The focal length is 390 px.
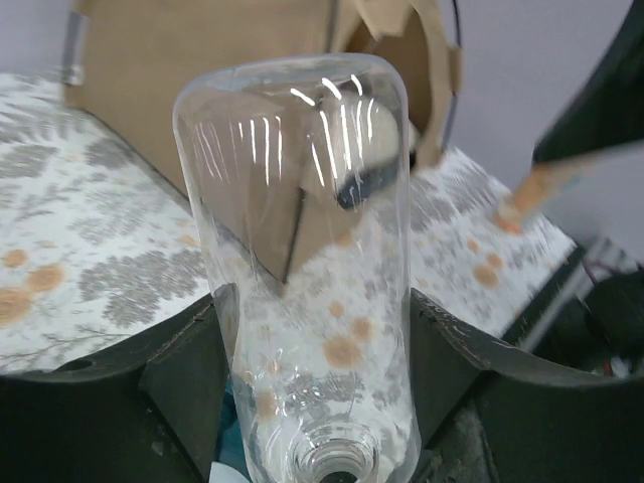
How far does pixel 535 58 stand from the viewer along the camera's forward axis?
66.1 cm

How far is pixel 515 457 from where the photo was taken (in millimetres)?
64

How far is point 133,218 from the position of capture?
0.45m

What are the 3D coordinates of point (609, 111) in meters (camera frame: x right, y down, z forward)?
(0.139, -0.065, 0.188)

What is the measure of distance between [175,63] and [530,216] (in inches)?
21.13

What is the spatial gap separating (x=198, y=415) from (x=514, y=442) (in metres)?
0.08

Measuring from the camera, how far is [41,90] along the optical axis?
0.54 meters

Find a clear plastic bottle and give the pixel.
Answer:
(302, 221)

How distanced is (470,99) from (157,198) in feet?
2.00

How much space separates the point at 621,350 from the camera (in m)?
0.42

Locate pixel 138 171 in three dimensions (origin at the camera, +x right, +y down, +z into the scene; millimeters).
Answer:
(-237, -95, 500)

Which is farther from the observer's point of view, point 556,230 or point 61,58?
point 556,230

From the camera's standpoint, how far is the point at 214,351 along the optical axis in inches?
4.57

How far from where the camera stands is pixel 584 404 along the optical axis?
0.05 m

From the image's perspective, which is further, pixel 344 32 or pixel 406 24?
pixel 406 24

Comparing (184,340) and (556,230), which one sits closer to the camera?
(184,340)

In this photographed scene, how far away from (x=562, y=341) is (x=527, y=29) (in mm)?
511

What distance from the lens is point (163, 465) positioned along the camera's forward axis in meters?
0.08
